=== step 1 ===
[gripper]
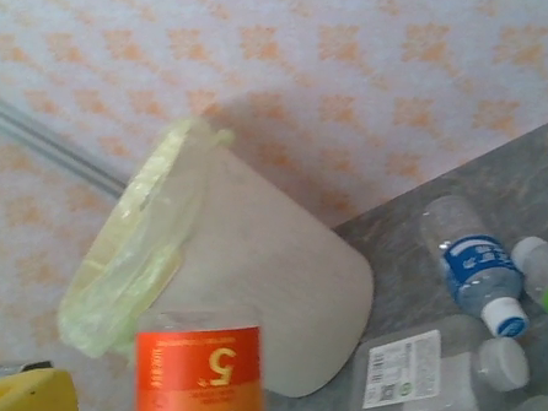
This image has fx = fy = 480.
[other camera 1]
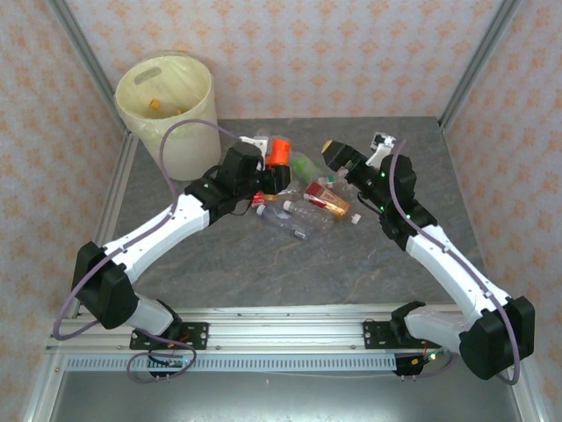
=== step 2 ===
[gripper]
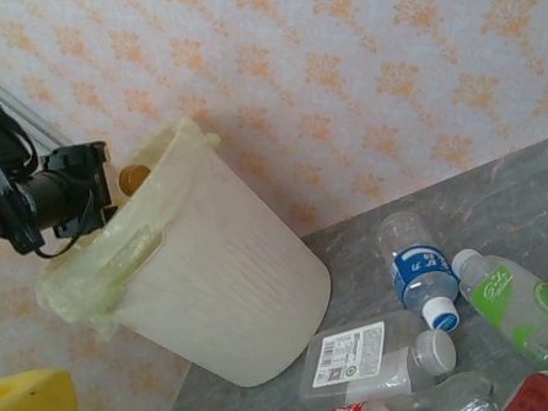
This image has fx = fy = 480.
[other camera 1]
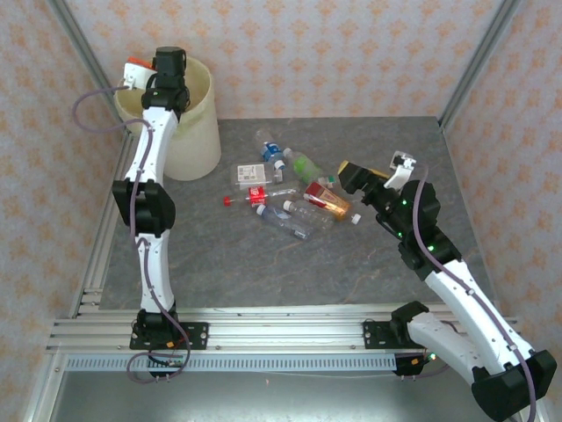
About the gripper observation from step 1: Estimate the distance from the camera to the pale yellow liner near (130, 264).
451 millimeters.

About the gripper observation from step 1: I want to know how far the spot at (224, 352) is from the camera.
207 millimeters.

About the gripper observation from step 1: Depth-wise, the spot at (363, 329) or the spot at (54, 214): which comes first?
The spot at (363, 329).

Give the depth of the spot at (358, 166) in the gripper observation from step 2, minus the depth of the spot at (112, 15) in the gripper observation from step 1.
107 millimeters.

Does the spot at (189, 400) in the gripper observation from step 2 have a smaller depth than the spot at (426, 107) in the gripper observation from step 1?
No.

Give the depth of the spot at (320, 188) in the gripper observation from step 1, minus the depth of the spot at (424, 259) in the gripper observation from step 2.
251 millimeters.

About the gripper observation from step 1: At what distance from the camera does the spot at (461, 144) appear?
581 millimeters.

